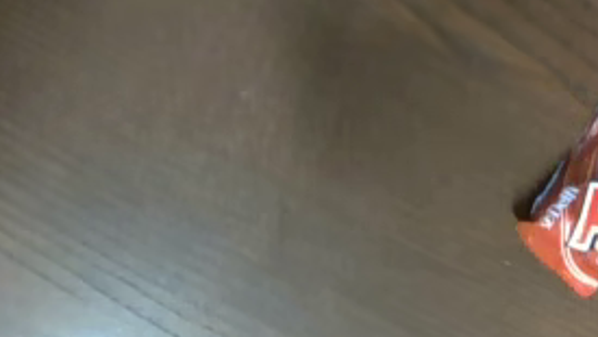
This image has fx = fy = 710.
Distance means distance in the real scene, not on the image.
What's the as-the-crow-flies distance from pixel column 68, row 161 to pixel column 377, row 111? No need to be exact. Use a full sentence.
Pixel column 377, row 111 lies at a distance from pixel column 68, row 161 of about 14cm.
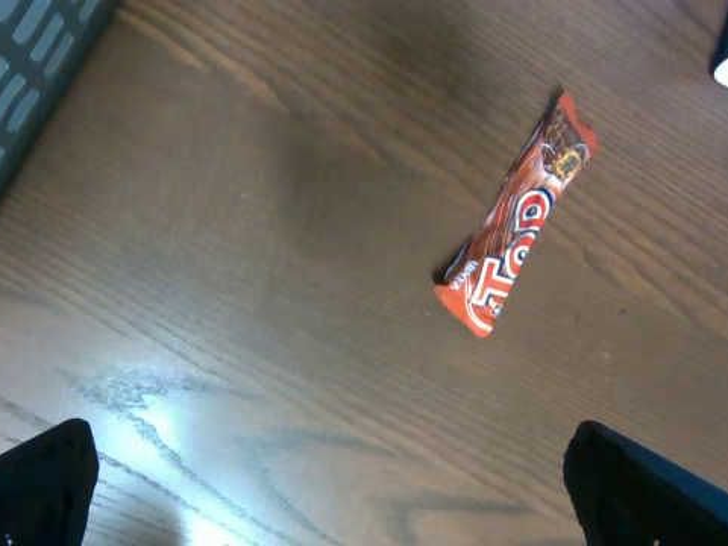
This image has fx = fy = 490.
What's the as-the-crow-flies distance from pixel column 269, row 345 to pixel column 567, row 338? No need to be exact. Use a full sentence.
Pixel column 567, row 338 lies at a distance from pixel column 269, row 345 of about 22cm.
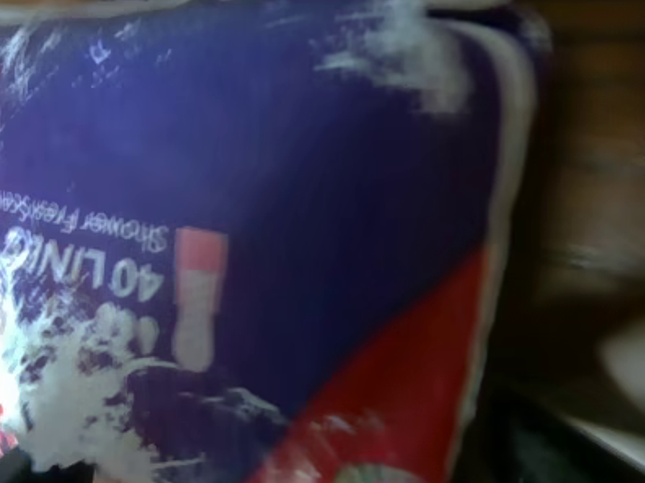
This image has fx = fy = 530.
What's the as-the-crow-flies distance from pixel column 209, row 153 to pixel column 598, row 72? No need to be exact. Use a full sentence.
Pixel column 598, row 72 lies at a distance from pixel column 209, row 153 of about 6cm.
